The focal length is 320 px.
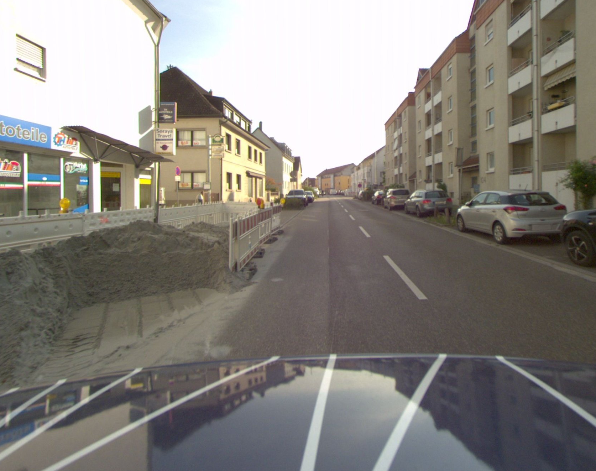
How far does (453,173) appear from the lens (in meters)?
24.8

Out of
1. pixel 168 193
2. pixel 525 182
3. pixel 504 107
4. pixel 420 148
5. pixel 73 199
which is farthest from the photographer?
pixel 420 148

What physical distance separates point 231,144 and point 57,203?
60.3 feet

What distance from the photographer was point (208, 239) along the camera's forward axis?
7.33 meters

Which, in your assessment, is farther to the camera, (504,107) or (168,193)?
(168,193)

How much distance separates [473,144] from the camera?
23.3 m

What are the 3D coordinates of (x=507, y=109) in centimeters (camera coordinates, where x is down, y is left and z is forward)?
(-710, -1194, 1646)

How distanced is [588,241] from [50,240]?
9286 mm

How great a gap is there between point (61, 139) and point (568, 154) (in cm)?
1998

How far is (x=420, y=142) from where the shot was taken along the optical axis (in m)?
33.7

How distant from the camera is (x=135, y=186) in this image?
13.8 meters

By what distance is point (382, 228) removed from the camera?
1319 centimetres

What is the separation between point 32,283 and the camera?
4.69 meters

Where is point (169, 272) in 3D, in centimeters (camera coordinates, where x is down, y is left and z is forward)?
(57, 208, 577)

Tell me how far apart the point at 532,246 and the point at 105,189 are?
16150mm

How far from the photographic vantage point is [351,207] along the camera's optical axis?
2738 cm

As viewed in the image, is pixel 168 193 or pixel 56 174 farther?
pixel 168 193

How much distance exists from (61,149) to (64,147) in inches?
7.3

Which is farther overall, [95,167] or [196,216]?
[95,167]

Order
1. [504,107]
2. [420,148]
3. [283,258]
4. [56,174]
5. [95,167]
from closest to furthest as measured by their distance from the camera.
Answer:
[283,258], [56,174], [95,167], [504,107], [420,148]

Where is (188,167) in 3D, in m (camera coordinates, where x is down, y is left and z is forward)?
(-5.25, 8.09, 24.99)

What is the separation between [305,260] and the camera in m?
8.03

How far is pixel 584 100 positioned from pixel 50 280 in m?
17.0
